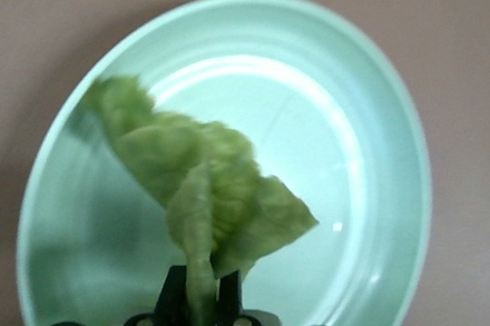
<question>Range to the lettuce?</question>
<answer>14.4 centimeters.</answer>
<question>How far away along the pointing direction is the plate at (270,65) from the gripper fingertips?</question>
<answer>Roughly 4.0 centimeters.</answer>
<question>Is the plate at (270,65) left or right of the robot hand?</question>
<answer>Right, that's it.</answer>
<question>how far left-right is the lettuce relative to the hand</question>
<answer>Should be 1.0 centimeters to the right.</answer>
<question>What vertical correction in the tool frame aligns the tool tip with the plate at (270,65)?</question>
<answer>Go 9.4 centimeters up.</answer>
